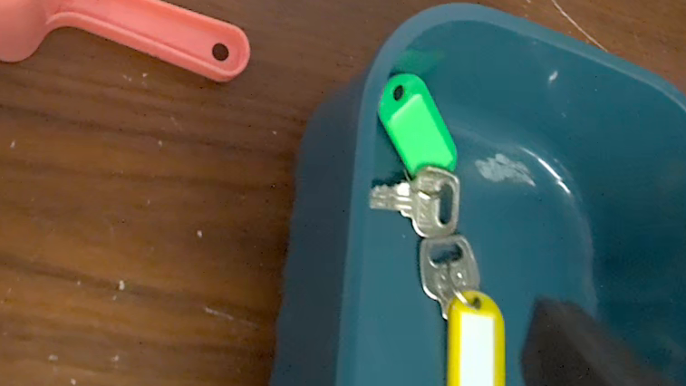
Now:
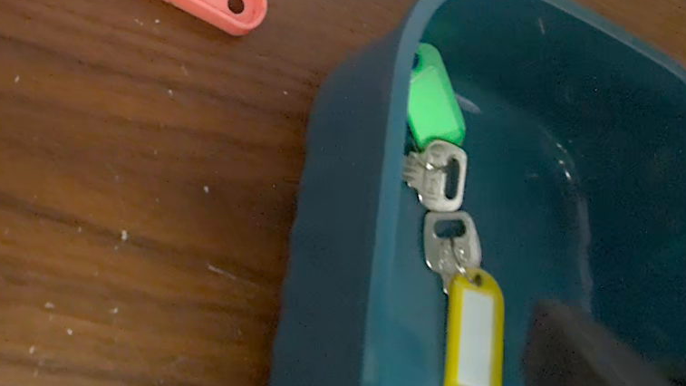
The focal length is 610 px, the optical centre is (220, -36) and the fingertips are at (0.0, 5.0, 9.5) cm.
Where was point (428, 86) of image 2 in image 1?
[415, 115]
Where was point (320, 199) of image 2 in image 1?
[306, 237]
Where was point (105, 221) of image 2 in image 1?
[103, 273]
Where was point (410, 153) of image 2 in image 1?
[399, 184]
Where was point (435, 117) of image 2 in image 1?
[425, 144]
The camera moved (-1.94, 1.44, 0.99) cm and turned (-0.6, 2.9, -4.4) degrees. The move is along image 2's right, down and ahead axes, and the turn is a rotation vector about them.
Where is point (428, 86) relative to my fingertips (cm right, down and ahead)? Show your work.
In image 1: (415, 115)
Lens distortion: small
Without the rotation = (415, 115) rotated by (0.6, -2.9, 4.4) degrees = (369, 119)
Disparity in x = 369 - 428 = -59 px
Pixels from centre = 369 - 220 = 149 px
Depth = (focal length * move right - pixels from centre * move ahead) / disparity = (610 * (-1.94) - 149 * 0.99) / (-59) = (-1183.4 - 147.51) / (-59) = -1330.91 / (-59) = 22.6 cm
Right of the camera ≈ 7.7 cm
Down from the camera ≈ 4.2 cm
From the fingertips = (right, down, depth) - fingertips = (7.7, 4.2, 22.6) - (0.0, 5.0, 9.5) = (7.7, -0.8, 13.1) cm
Between the fingers? no
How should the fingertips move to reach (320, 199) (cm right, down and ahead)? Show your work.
In image 1: (306, 237)
Lens distortion: small
Without the rotation = (306, 237) rotated by (0.6, -2.9, 4.4) degrees = (254, 233)
Disparity in x = 254 - 320 = -66 px
Pixels from centre = 254 - 220 = 34 px
Depth = (focal length * move right - pixels from centre * move ahead) / disparity = (610 * (-1.94) - 34 * 0.99) / (-66) = (-1183.4 - 33.66) / (-66) = -1217.06 / (-66) = 18.4 cm
Right of the camera ≈ 3.0 cm
Down from the camera ≈ 6.5 cm
From the fingertips = (right, down, depth) - fingertips = (3.0, 6.5, 18.4) - (0.0, 5.0, 9.5) = (3.0, 1.5, 8.9) cm
Between the fingers? no
